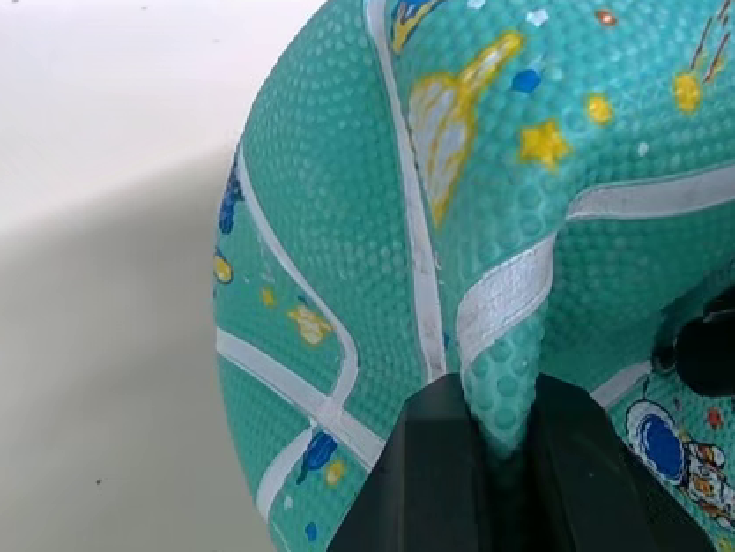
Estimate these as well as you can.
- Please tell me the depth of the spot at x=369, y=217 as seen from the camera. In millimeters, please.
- 105 millimeters
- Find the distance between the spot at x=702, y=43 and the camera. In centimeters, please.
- 8.8 centimeters
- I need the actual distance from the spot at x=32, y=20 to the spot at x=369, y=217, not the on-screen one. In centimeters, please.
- 28.0 centimeters
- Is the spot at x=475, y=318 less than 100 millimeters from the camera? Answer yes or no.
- yes
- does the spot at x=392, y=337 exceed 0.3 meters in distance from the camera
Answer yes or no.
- no
